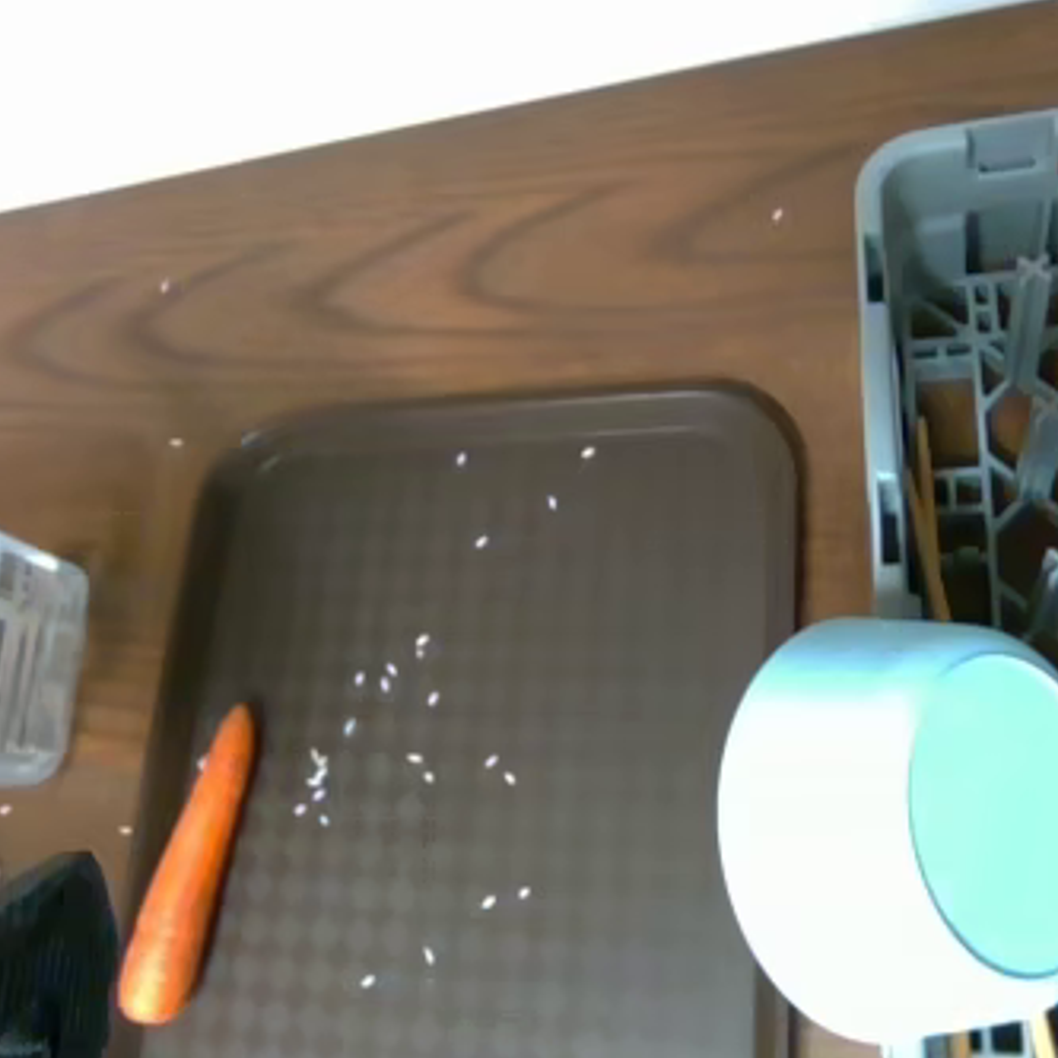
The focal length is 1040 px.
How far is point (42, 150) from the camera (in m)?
0.599
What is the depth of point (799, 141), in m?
0.503
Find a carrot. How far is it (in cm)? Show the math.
Position in the image: (173, 932)
Edge pixels: (145, 1024), (232, 709)
Apparent size = sqrt((232 - 145)^2 + (1024 - 709)^2) = 327 px
Actual size ≈ 13.6 cm
Distance = focal length * actual size / apparent size = 1040 * 13.6 / 327 = 43.3 cm
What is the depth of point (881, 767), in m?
0.246
